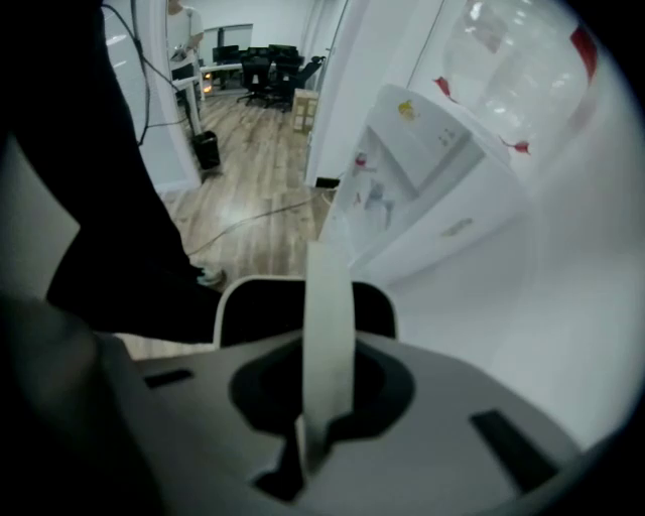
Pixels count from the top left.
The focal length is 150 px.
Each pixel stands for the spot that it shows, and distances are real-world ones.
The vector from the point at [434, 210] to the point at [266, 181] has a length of 46.8 in.
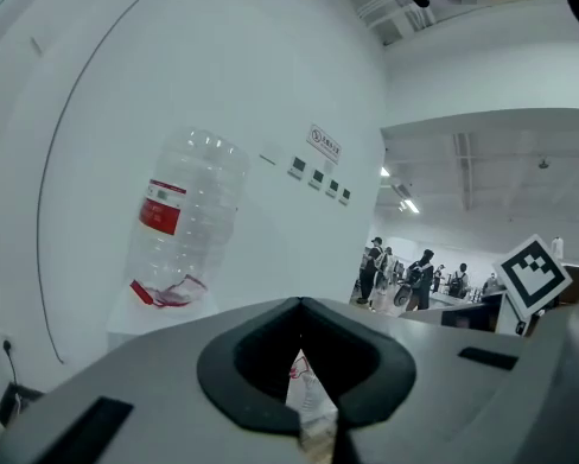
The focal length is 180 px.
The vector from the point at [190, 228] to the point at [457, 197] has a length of 251.4 in.
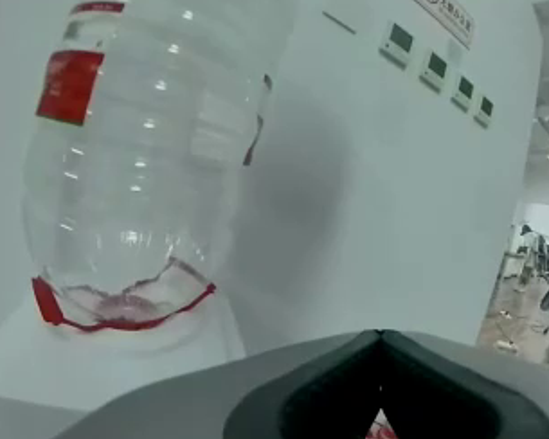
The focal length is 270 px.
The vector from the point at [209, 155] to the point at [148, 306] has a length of 8.0 in.
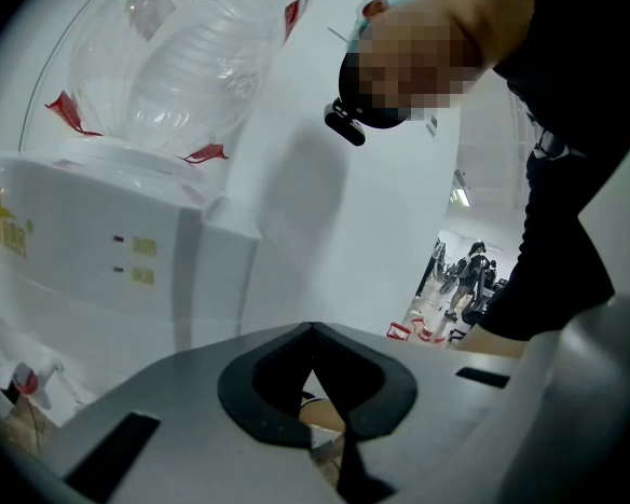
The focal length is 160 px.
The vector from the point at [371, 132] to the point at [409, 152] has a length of 8.3 in.
